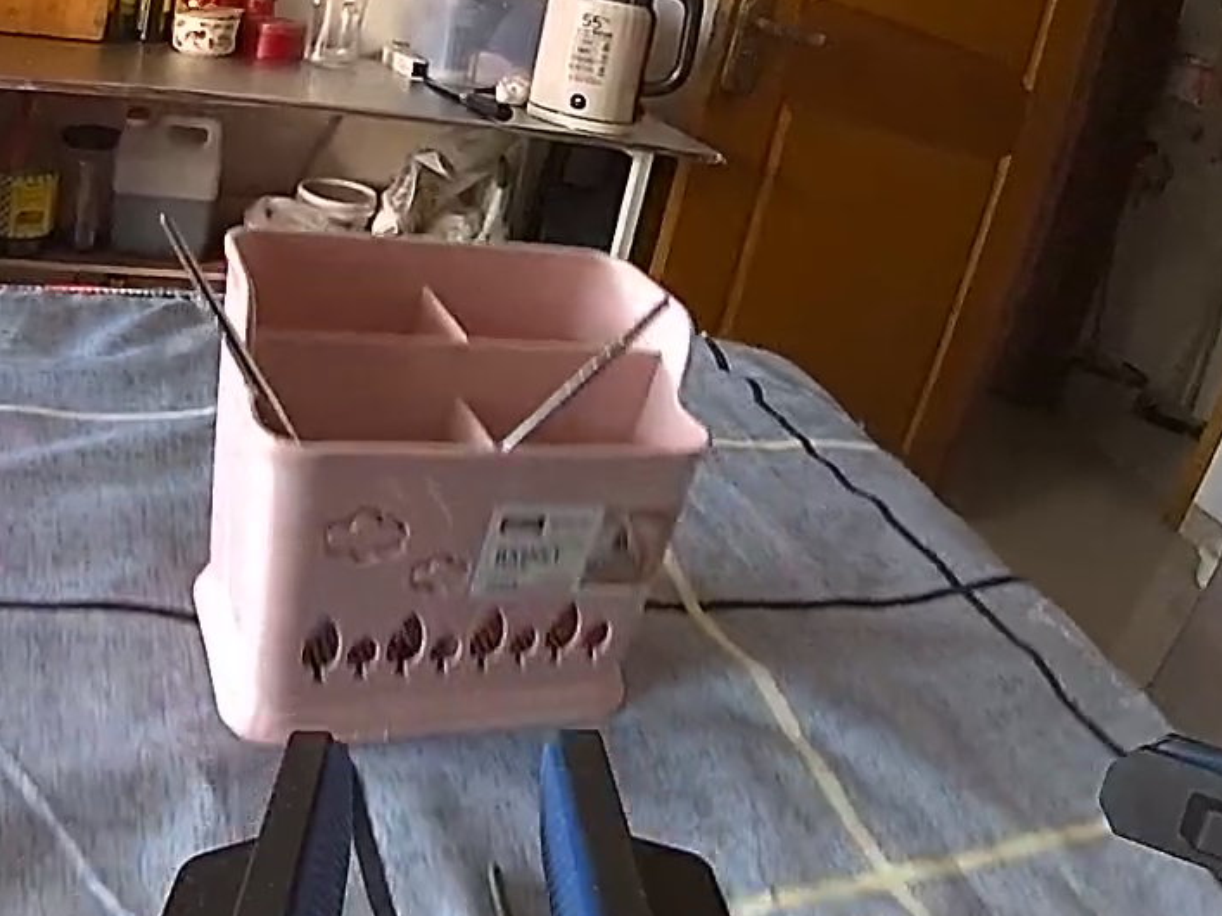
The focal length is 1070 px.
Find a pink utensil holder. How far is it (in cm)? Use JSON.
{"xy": [403, 576], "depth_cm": 32.2}
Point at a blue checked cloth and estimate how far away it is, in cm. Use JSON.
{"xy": [835, 647], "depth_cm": 43.6}
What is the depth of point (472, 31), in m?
1.46
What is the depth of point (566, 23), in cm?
129.3
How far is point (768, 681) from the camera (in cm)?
40.5
